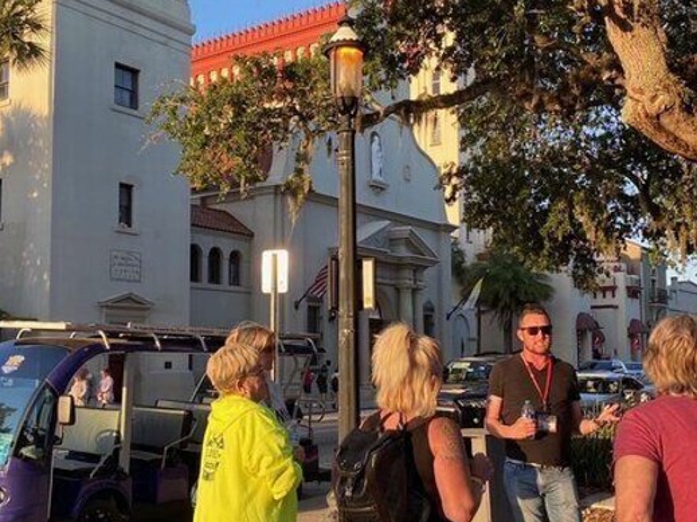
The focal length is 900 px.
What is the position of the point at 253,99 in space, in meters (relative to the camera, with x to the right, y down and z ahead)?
(-1.36, -2.30, 12.83)

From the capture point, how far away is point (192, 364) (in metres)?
30.1

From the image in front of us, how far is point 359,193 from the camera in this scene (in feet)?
132

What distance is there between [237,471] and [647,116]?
19.5 feet

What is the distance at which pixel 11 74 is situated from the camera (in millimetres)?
26817

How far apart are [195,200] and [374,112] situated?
24604mm

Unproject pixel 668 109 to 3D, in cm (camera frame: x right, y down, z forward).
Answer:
(290, -138, 813)

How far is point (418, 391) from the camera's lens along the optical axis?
307 centimetres

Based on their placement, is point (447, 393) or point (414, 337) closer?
point (414, 337)

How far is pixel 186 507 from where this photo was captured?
407 inches

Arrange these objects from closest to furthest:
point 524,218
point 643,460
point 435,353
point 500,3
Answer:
point 643,460 → point 435,353 → point 500,3 → point 524,218

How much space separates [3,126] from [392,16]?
18.1m

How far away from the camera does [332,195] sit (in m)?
37.0

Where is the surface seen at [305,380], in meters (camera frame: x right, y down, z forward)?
(-0.63, 1.74, 13.06)

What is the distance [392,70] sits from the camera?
13.1m

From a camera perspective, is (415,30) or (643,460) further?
(415,30)

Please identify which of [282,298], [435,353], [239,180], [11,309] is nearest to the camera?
[435,353]

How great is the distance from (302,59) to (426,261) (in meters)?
28.7

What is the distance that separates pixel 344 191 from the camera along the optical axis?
7.98m

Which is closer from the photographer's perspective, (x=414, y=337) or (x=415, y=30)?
(x=414, y=337)

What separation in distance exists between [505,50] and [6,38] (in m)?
17.4

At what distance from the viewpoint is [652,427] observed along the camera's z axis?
105 inches

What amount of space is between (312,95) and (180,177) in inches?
666
